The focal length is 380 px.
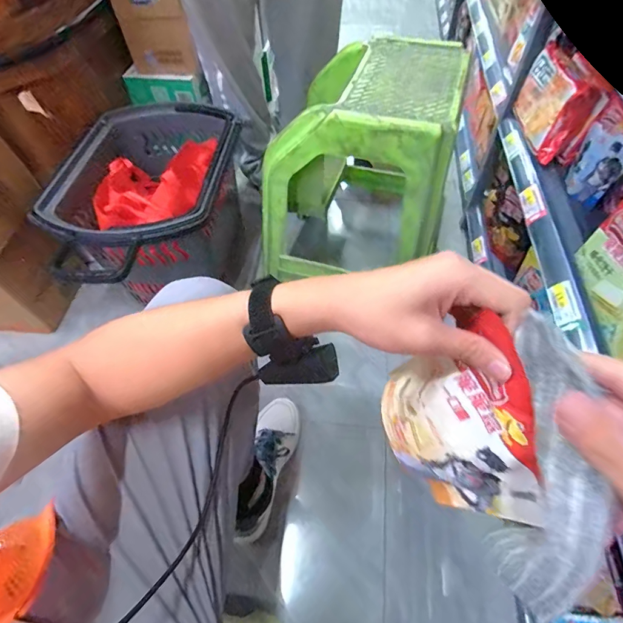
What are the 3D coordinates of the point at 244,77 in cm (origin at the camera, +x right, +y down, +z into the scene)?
(-18.9, -66.1, 108.1)

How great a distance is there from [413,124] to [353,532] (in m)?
0.822

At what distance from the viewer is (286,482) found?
0.814 metres

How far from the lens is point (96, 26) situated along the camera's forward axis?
878mm

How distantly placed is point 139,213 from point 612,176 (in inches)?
33.47

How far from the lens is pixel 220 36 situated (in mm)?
948

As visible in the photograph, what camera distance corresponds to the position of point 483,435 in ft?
0.932

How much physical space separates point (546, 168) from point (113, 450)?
0.878 m

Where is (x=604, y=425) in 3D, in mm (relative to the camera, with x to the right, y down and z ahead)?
(131, 51, 171)

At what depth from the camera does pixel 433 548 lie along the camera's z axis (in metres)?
0.755

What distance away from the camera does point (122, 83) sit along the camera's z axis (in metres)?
0.968

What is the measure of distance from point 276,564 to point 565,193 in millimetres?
921

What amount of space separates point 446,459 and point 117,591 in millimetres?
331

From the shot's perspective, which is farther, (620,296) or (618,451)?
(620,296)

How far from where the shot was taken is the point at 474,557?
28.63 inches

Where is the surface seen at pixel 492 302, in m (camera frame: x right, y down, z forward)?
(0.121, -0.006, 0.255)

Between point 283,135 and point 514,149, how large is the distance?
0.517 metres

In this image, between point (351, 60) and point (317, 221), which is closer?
point (351, 60)

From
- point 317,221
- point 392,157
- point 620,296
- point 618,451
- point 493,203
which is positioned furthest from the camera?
point 317,221

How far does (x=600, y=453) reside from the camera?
0.567ft

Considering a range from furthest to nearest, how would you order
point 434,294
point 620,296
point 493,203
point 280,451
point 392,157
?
point 493,203 → point 280,451 → point 392,157 → point 620,296 → point 434,294

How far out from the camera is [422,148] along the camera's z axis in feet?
2.048

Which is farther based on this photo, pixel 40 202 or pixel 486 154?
pixel 486 154
